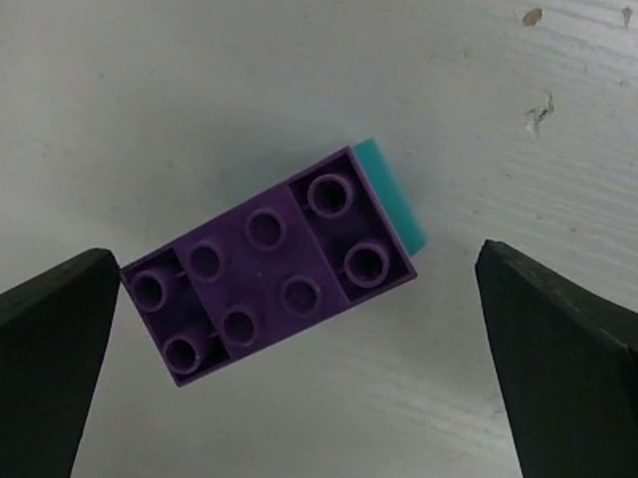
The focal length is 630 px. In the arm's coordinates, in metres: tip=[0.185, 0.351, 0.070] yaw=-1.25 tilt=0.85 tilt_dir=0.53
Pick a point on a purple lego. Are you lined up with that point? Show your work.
Purple lego: pixel (309, 248)
Spot straight below the gripper: (295, 258)
Offset right in the image ≈ 0.007 m
Offset up in the image ≈ 0.004 m
Image right, in the arm's axes = (cos(yaw), sin(yaw)) = (cos(-1.25), sin(-1.25)) = (0.315, -0.949)
Image up, in the arm's axes = (-sin(yaw), cos(yaw)) = (0.949, 0.315)
Move = offset right · image right + offset up · image up = 0.007 · (0.315, -0.949) + 0.004 · (0.949, 0.315) = (0.006, -0.005) m
Target = tip + move = (0.185, 0.351) + (0.006, -0.005) = (0.191, 0.346) m
Distance to move = √(0.006² + (-0.005)²) = 0.008 m
Lined up (within 0.02 m)? 0.008 < 0.02, so yes
